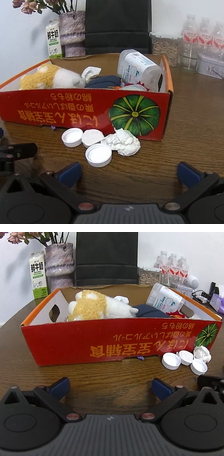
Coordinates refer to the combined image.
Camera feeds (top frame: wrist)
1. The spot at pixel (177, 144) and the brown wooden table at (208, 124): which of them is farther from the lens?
The brown wooden table at (208, 124)
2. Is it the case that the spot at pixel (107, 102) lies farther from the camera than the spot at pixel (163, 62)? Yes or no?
No
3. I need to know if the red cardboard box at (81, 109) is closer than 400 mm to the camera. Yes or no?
Yes
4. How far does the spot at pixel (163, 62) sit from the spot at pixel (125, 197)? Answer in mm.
259 mm
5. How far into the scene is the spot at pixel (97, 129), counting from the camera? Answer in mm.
195 mm
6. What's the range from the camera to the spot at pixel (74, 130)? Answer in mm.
201 mm
